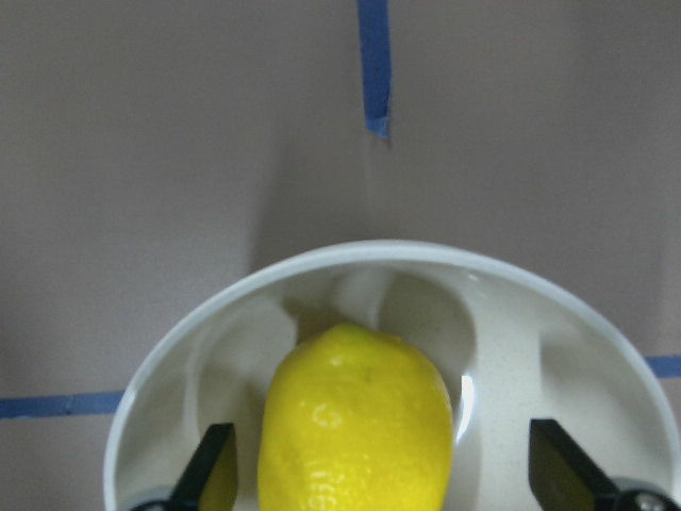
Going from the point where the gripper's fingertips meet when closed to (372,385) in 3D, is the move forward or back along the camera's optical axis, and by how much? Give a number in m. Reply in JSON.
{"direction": "back", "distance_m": 0.019}

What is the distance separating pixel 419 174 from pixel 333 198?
0.104 ft

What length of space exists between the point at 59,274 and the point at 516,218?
174mm

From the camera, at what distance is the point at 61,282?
0.193 m

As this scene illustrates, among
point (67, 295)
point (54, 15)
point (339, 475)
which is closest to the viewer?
point (339, 475)

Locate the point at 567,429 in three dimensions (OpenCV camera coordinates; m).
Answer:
(0.076, 0.059, 0.168)

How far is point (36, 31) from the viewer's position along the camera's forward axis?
167 mm

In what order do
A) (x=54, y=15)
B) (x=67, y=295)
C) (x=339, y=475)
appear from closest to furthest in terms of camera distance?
(x=339, y=475)
(x=54, y=15)
(x=67, y=295)

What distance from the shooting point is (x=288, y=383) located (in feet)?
0.489

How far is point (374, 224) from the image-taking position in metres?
0.180

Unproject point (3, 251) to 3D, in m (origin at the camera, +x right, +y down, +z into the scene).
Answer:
(-0.131, -0.001, 0.190)

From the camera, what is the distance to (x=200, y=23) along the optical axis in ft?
0.539

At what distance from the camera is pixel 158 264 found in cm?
18.9

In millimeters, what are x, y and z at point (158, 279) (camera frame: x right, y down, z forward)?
(-71, 9, 190)

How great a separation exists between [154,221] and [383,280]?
0.288ft

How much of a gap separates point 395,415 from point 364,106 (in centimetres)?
10.1

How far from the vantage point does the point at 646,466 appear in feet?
0.432

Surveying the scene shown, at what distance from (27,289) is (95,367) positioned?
0.041 metres

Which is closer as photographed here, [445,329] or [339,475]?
[339,475]

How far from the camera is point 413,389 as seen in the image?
14.5cm

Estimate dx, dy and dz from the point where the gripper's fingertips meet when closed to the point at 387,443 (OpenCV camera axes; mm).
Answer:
(1, -6, -23)

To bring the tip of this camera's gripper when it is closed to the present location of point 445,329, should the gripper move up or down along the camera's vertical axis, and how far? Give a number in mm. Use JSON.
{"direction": "up", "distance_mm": 30}

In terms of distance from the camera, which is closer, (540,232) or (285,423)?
(285,423)

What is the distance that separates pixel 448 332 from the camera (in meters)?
0.189

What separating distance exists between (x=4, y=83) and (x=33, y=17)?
2.5 centimetres

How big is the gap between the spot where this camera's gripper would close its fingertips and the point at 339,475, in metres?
0.028

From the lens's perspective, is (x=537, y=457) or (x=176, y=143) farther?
(x=176, y=143)
